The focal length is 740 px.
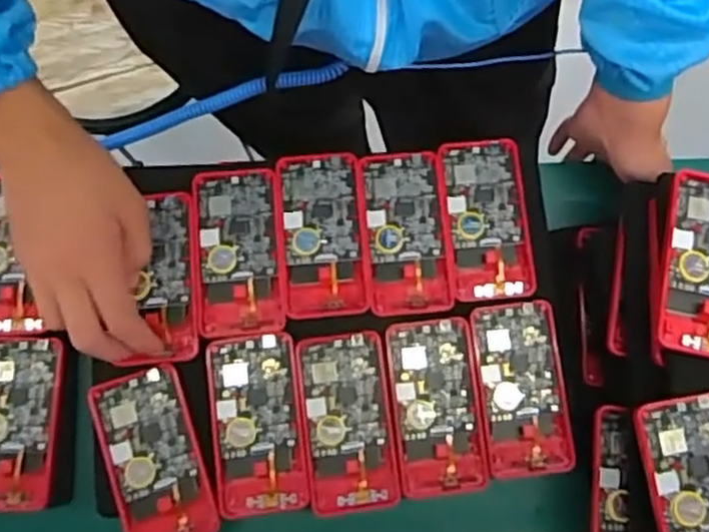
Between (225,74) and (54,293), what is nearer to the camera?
(54,293)

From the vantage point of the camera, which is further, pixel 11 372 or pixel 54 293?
pixel 11 372

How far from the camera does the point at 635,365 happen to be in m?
0.50

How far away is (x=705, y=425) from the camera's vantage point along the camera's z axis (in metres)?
0.46

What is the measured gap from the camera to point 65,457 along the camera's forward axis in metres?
0.56

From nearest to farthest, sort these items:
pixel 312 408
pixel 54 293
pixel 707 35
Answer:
pixel 707 35, pixel 54 293, pixel 312 408

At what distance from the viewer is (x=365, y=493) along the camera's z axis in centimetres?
52.6

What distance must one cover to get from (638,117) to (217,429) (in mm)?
365

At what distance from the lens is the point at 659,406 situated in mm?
462

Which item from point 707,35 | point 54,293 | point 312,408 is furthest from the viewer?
point 312,408

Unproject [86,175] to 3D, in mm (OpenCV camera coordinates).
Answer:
(-167, -57, 471)

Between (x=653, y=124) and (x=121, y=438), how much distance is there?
432mm

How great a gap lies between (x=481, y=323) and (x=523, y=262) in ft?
0.18

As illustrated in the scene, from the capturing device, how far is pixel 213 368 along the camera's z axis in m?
0.54

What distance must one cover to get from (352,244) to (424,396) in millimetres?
123

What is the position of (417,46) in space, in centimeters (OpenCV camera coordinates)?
(4.0, -13.9, 46.0)

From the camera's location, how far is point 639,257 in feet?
1.68

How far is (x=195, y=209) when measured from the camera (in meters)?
0.56

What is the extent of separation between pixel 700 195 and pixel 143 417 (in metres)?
0.41

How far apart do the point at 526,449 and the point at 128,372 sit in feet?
0.95

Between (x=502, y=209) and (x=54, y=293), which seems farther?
(x=502, y=209)

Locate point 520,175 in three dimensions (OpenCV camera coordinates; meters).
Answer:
(0.129, -0.070, 0.561)

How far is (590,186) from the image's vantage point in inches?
25.97
